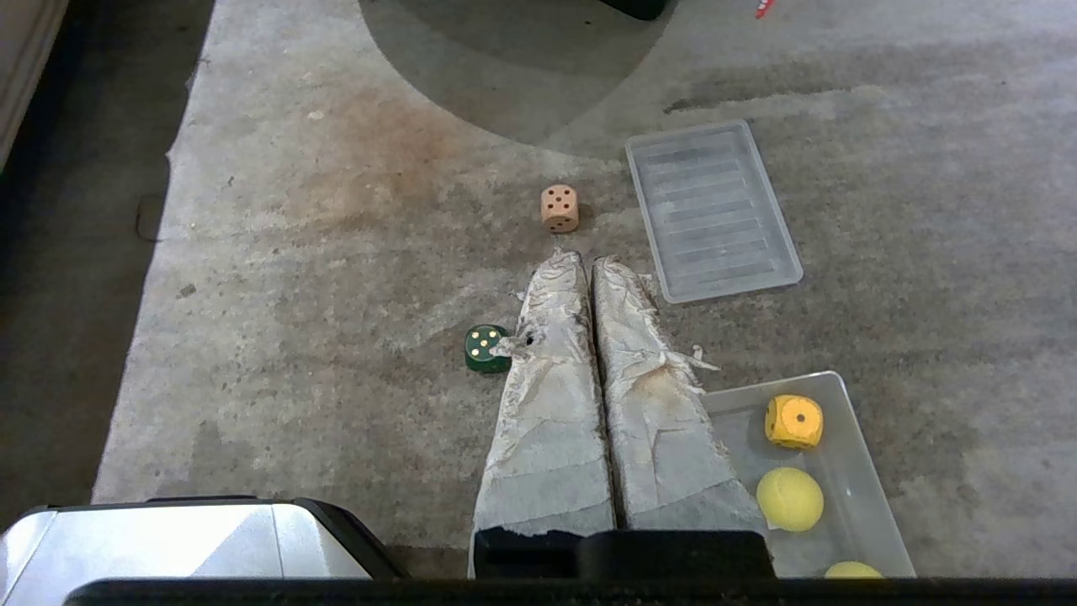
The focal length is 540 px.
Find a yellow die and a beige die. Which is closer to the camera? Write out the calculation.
Yellow die: pixel (794, 421), depth: about 59.4 cm
Beige die: pixel (559, 209), depth: about 73.4 cm
Depths: 59.4 < 73.4
Closer to the camera: yellow die
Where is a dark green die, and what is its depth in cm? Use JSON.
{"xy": [485, 348], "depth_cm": 66.5}
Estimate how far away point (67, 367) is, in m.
0.77
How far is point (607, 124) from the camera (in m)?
0.84
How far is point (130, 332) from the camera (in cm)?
77.6
